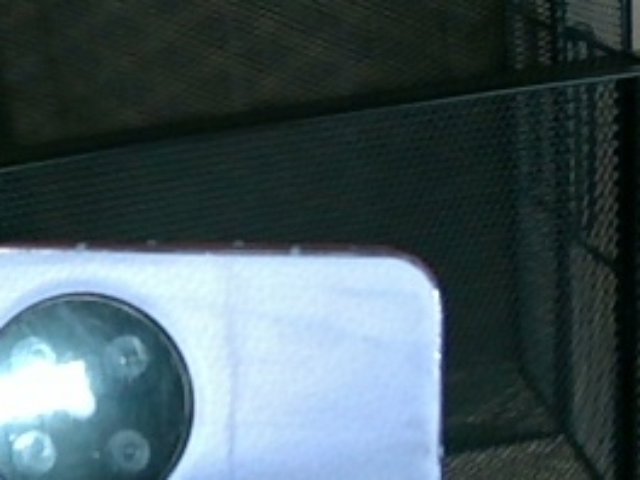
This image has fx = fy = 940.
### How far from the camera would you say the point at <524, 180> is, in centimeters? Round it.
45 cm

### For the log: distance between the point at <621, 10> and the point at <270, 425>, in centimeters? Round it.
23 cm

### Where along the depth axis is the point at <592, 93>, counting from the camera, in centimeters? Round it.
35 cm

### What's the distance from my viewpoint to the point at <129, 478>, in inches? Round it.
6 in

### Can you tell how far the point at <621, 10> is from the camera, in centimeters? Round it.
32 cm

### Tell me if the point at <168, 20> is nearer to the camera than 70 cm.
yes

